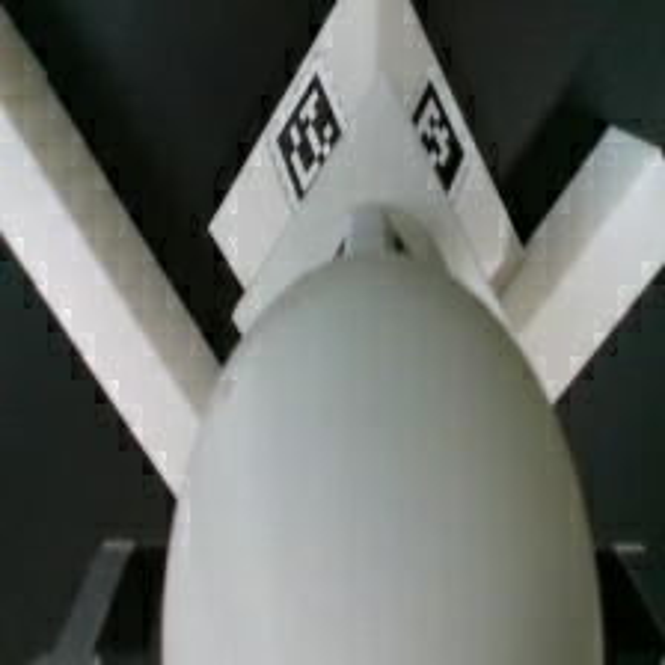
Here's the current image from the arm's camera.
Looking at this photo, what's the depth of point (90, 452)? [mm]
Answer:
About 206 mm.
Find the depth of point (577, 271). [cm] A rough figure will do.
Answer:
About 15 cm.
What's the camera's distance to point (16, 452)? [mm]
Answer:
About 204 mm.
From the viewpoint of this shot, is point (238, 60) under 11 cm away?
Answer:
No.
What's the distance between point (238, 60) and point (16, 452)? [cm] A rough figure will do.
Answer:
About 14 cm.
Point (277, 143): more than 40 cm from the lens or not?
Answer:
No.
